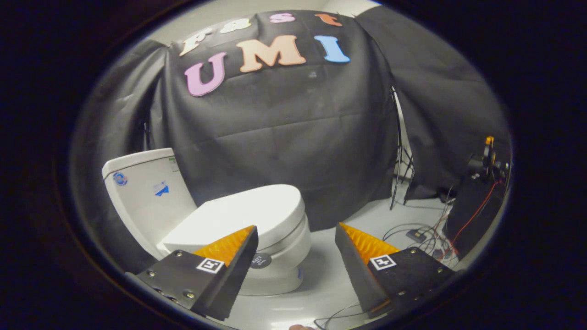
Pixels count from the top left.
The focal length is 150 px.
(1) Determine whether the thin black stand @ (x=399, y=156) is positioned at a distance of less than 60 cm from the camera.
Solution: no
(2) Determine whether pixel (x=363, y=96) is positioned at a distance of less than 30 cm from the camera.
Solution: no
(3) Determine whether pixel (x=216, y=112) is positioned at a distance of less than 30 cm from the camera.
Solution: no
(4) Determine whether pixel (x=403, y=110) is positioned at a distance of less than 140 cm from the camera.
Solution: yes
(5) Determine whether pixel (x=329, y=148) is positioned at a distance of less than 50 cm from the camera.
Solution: no
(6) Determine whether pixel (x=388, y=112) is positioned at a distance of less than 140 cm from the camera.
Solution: yes
